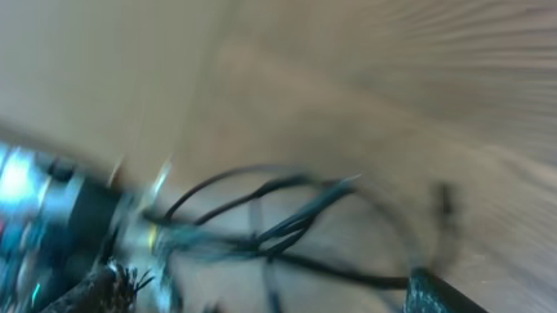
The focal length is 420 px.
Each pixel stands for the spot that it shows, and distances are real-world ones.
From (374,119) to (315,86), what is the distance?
0.129 meters

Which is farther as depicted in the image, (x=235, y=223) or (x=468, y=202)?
(x=235, y=223)

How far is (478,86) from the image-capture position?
0.366m

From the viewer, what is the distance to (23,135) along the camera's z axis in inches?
31.46

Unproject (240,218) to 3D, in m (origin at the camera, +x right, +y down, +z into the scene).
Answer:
(-0.057, 0.091, 0.630)

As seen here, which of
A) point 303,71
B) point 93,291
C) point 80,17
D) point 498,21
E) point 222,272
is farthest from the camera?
point 80,17

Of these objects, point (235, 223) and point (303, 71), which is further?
point (235, 223)

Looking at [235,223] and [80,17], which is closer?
[235,223]

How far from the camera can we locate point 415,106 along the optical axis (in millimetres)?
415

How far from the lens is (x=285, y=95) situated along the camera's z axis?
61.5 cm

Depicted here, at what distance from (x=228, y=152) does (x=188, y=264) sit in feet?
0.672

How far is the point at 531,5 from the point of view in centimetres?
34.4

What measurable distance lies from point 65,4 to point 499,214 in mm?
782

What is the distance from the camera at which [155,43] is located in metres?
0.848

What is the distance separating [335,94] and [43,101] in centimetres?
59.3

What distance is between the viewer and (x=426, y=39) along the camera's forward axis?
1.396ft

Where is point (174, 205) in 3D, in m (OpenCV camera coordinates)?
(-0.209, 0.098, 0.847)

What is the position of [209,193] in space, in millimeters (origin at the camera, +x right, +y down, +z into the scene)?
(-120, 64, 731)

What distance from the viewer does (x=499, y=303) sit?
31.1 centimetres

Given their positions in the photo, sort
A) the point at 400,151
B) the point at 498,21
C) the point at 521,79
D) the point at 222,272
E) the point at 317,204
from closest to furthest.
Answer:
the point at 521,79
the point at 498,21
the point at 400,151
the point at 317,204
the point at 222,272

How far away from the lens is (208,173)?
0.757m

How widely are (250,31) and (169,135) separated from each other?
314mm

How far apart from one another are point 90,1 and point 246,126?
1.311 ft
